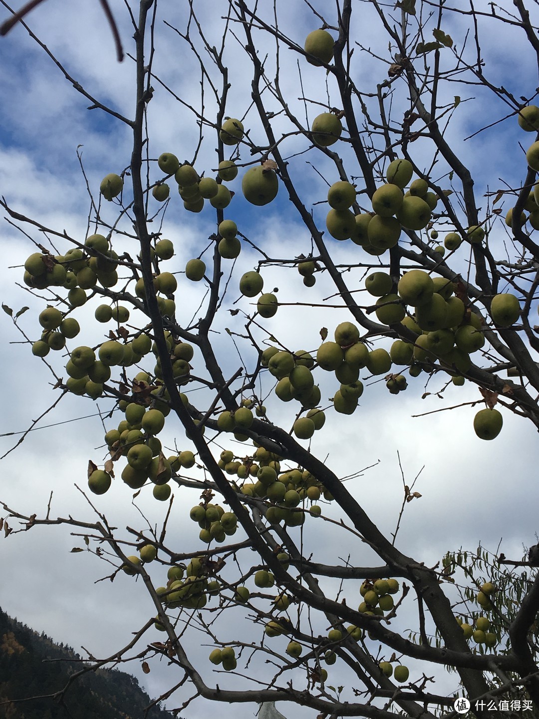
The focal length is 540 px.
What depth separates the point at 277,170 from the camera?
3.16 m

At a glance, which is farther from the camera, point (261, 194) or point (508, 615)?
point (508, 615)

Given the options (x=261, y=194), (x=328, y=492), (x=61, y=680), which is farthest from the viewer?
(x=61, y=680)

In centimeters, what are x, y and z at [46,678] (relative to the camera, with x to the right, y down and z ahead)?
(-686, 981, 1669)

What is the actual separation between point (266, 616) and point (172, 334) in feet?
7.12

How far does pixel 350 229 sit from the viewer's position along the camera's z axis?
2.65 meters

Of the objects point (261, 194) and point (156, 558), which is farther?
point (156, 558)

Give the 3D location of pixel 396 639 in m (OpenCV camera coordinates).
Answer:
(0.76, 1.67, 3.24)

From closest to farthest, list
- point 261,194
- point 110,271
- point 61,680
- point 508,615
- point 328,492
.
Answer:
1. point 261,194
2. point 110,271
3. point 328,492
4. point 508,615
5. point 61,680

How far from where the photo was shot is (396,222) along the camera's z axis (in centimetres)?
257

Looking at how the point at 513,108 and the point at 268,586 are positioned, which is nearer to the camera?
the point at 513,108

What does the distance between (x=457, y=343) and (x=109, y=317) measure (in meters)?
2.52

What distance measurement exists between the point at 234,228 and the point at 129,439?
1.64m

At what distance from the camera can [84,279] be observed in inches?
142

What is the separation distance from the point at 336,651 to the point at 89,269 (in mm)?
3382

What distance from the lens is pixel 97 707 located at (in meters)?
19.0

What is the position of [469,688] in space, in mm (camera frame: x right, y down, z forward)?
(1437, 2362, 3902)

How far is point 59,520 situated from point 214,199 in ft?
7.80

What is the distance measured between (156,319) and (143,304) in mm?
1411

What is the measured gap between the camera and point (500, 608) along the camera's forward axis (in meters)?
6.32

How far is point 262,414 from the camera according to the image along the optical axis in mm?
4516

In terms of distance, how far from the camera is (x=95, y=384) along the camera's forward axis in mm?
3523

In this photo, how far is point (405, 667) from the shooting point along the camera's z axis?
4965 mm
